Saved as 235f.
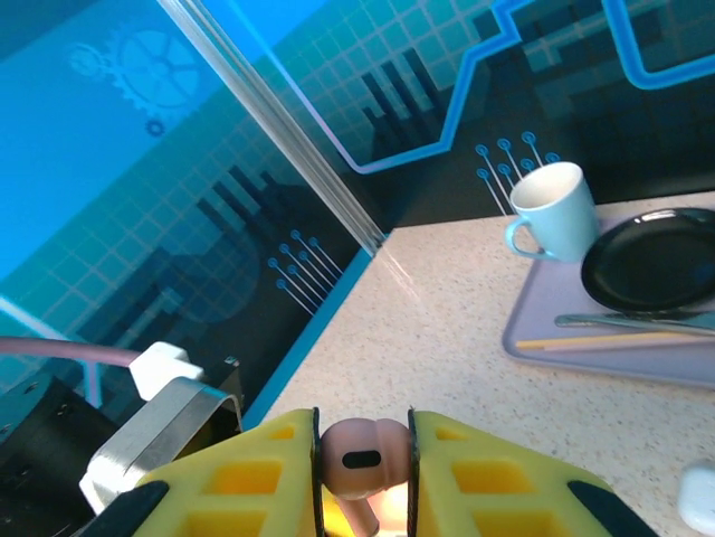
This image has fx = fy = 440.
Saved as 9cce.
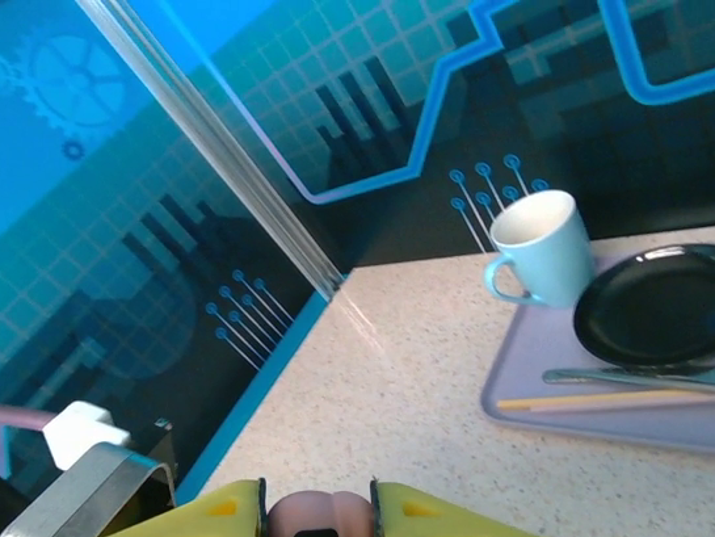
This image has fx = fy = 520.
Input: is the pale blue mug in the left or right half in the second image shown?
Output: Right
